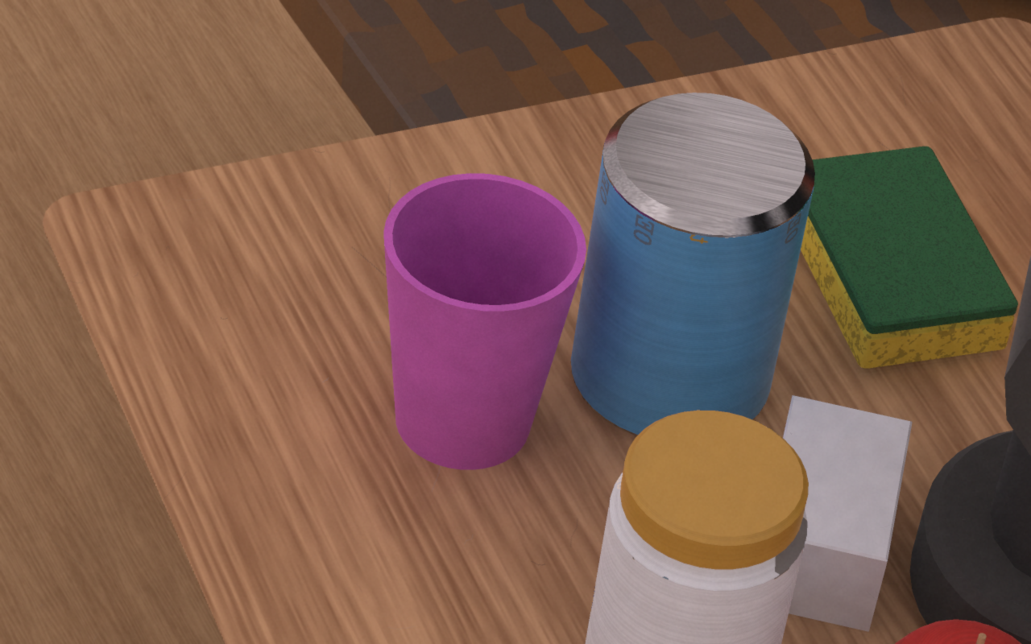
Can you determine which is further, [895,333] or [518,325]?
[895,333]

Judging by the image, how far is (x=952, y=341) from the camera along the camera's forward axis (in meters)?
1.22

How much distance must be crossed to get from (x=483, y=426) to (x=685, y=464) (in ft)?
0.45

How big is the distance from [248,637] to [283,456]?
0.09 m

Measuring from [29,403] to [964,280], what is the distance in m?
1.29

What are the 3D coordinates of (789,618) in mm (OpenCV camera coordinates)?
(94, 102, 1129)

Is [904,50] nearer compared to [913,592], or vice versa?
[913,592]

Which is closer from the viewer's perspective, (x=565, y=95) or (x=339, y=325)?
(x=339, y=325)

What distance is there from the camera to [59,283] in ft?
8.21

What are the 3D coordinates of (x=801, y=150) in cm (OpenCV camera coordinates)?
(9.9, -5.9, 113.9)

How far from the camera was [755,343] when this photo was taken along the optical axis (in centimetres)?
115.5

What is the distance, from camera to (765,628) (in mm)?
1039

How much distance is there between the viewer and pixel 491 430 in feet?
3.77

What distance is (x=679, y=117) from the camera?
3.758 feet

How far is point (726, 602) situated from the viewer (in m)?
1.02

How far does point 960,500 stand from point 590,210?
21.6 cm

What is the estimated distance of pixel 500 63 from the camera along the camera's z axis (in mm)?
1331
